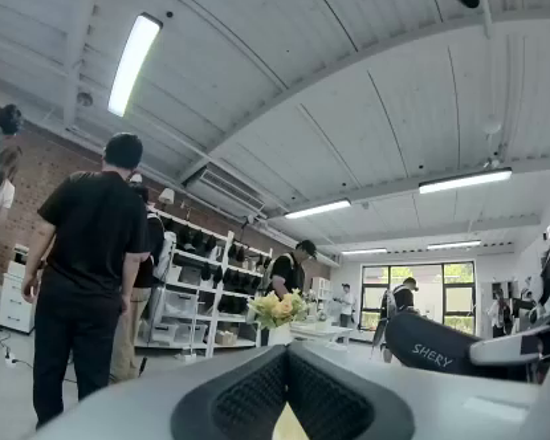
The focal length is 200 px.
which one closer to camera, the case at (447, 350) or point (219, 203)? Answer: the case at (447, 350)
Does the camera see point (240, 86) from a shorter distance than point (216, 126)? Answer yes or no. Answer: yes
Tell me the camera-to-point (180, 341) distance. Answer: about 2.37 m
